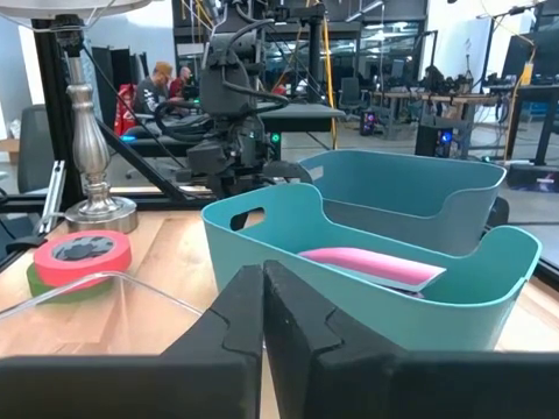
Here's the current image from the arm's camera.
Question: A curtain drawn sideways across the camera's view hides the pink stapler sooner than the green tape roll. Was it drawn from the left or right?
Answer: Right

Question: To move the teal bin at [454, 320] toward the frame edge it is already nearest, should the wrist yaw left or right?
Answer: Left

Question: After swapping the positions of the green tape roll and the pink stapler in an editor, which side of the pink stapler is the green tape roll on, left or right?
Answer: Right

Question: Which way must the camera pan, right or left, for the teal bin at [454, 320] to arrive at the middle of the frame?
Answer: Right

